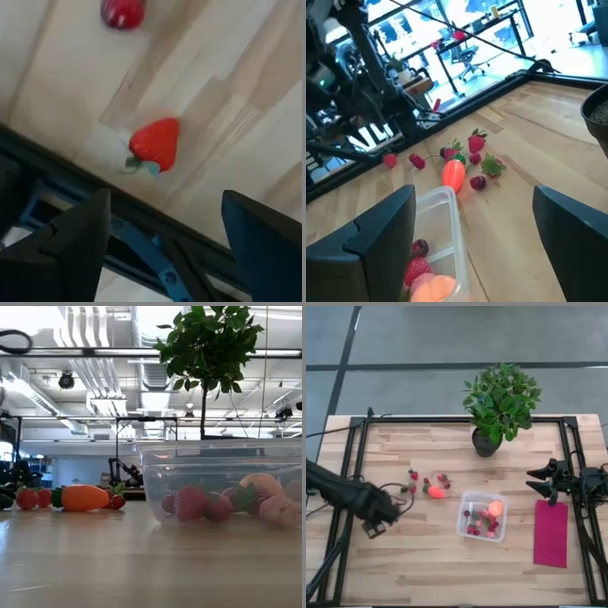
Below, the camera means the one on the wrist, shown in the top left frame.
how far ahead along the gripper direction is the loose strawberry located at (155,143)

The loose strawberry located at (155,143) is 3.1 inches ahead.

